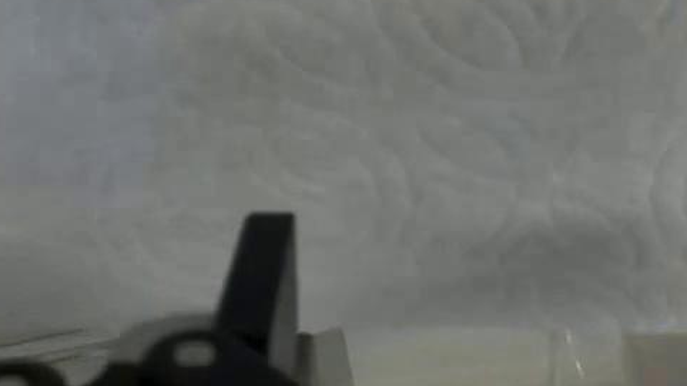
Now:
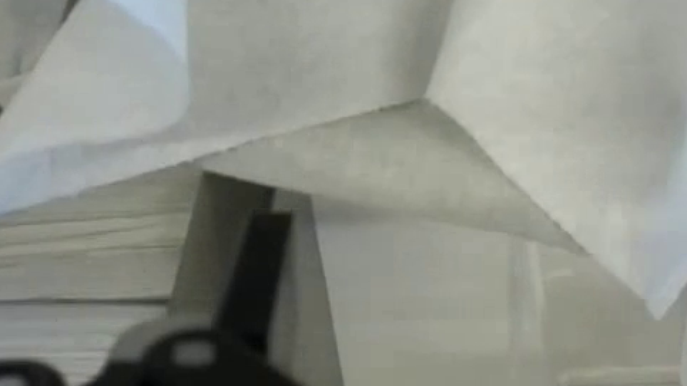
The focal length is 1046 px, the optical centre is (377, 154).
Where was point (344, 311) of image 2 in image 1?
[366, 367]
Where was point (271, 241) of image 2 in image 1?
on the gripper
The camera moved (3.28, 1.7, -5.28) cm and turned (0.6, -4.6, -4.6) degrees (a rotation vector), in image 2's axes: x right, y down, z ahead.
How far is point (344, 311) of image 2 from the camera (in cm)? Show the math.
Same point in image 1: (366, 367)
Lens distortion: small
Corrected for the turn = (366, 367) rotated by (-0.6, 4.6, 4.6) degrees = (432, 381)
Shift in x = 432 - 344 = 88 px
Pixels from centre = 432 - 377 = 55 px
Depth = (focal length · move right - pixels from centre · move ahead) / shift = (1046 · 3.28 - 55 · (-5.28)) / 88 = (3430.88 - (-290.4)) / 88 = 3721.28 / 88 = 42.3 cm
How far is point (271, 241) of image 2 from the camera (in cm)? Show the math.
Same point in image 1: it moves with the camera, so can't triangulate
Depth ≈ 14.4 cm
